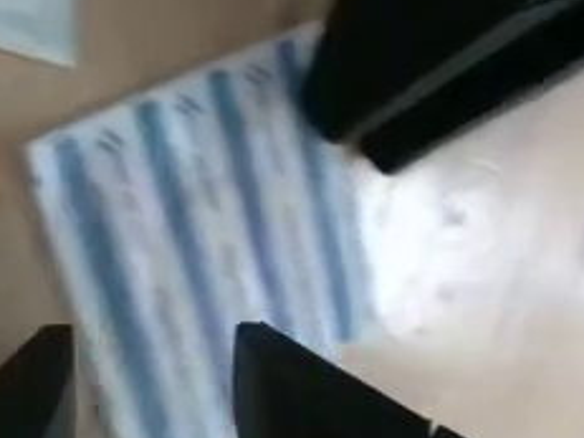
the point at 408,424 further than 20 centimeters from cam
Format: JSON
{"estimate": false}
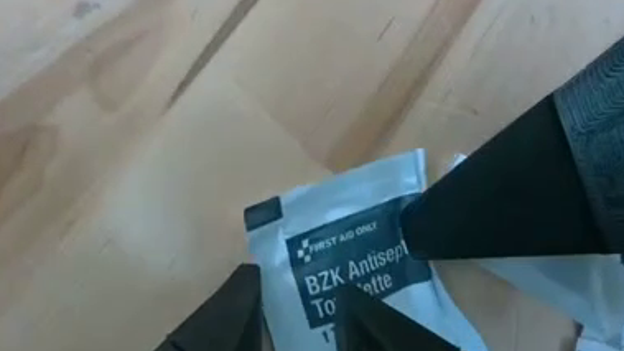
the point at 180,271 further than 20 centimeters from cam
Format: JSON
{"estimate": false}
